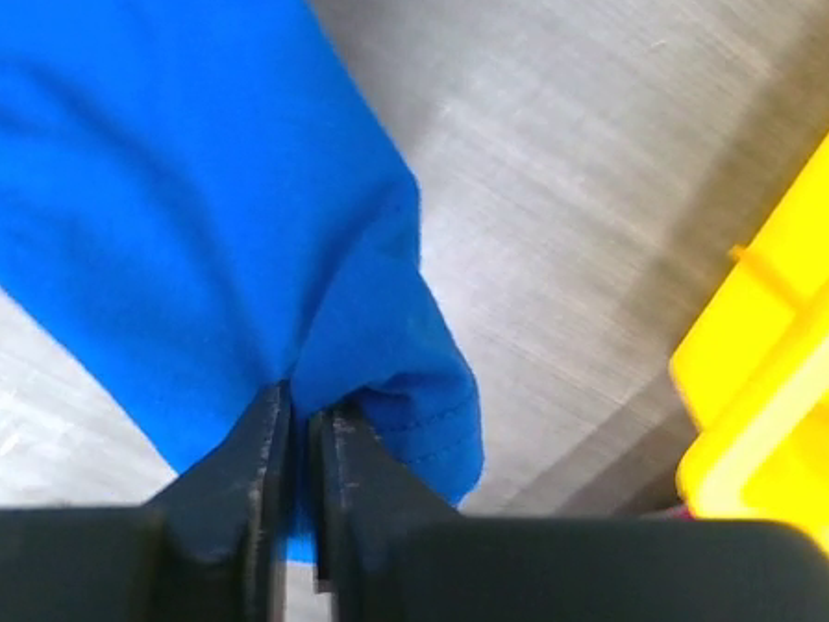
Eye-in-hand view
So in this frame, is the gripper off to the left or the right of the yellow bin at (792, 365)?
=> left
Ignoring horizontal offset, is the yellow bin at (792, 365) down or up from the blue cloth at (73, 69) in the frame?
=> down
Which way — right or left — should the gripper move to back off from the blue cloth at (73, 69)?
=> right
